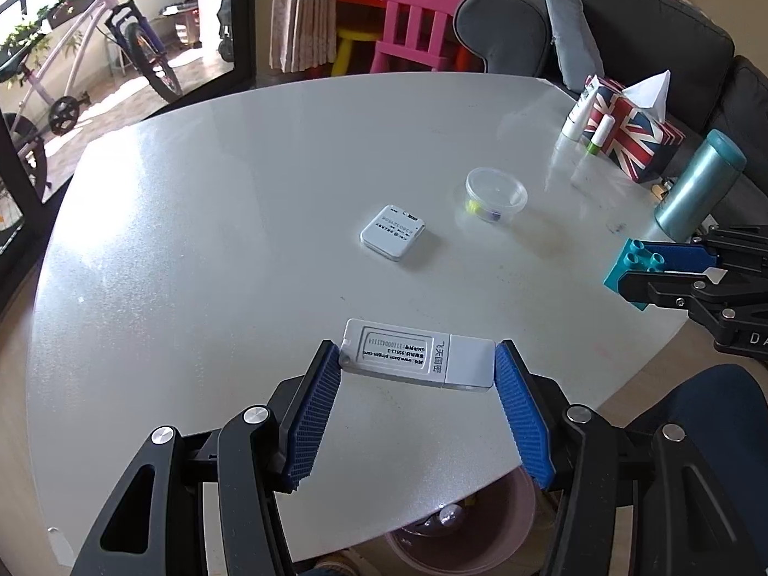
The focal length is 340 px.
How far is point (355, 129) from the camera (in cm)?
36.7
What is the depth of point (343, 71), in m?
1.29
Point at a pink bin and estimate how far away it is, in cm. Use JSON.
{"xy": [463, 525], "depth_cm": 47.5}
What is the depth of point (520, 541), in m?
0.32
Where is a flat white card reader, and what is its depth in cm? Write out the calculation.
Pixel: (393, 233)
Edges: (371, 220), (412, 243)
Size in the image = sqrt((412 - 371)**2 + (243 - 220)**2) = 47 px
True size ~ 3.9 cm
Distance from the camera = focal length * true size / size in the image = 340 * 3.9 / 47 = 28.2 cm
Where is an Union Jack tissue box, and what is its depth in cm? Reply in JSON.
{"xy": [635, 132], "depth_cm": 39.2}
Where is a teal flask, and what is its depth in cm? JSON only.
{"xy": [698, 184], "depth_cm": 29.9}
